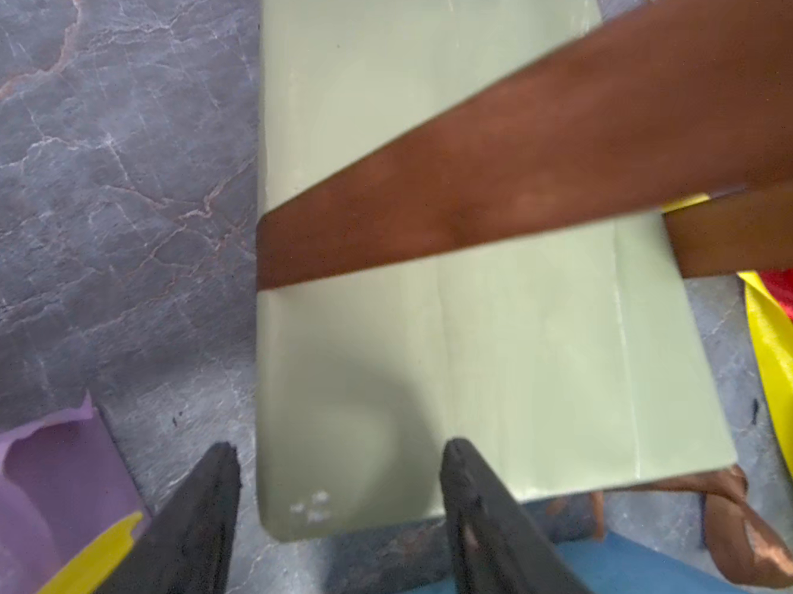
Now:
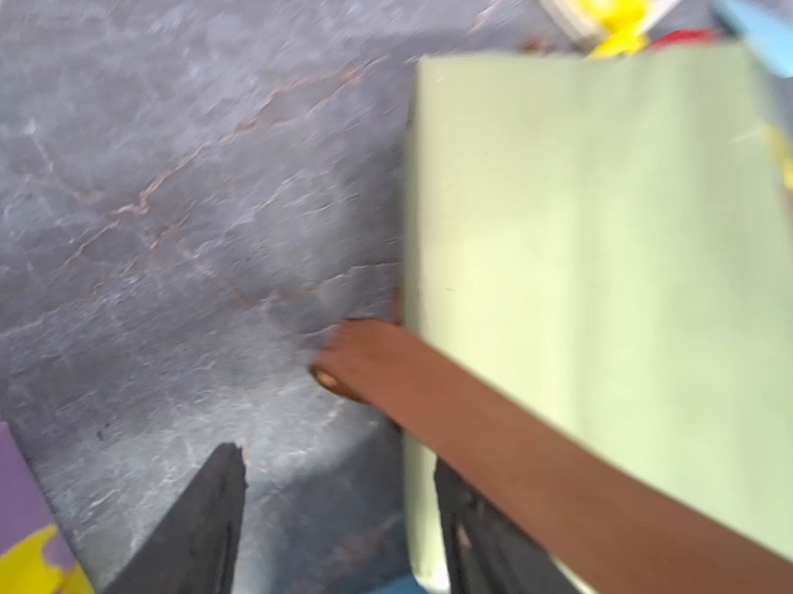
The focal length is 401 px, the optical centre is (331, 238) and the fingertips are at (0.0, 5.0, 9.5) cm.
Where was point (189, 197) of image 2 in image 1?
[249, 200]
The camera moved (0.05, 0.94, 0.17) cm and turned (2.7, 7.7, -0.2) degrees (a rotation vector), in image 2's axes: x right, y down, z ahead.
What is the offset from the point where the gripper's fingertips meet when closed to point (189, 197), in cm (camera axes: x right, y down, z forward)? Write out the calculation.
In image 1: (249, 200)
Lens distortion: small
Without the rotation = (249, 200) rotated by (-2.7, -7.7, 0.2) degrees = (191, 218)
Shift in y = 218 - 197 = 21 px
Pixels from centre = 218 - 238 = -20 px
Depth = (focal length · move down - pixels from centre · move ahead) / shift = (401 · 0.94 - (-20) · 0.17) / 21 = (376.94 - (-3.4)) / 21 = 380.34 / 21 = 18.1 cm
Right of the camera = (x - centre x) · depth / focal length = (189 - 331) · 18.1 / 401 = -6.4 cm
Down from the camera = (y - centre y) · depth / focal length = (197 - 238) · 18.1 / 401 = -1.9 cm
From the fingertips = (right, down, depth) - fingertips = (-6.4, -1.9, 18.1) - (0.0, 5.0, 9.5) = (-6.4, -6.9, 8.6) cm
Between the fingers? no
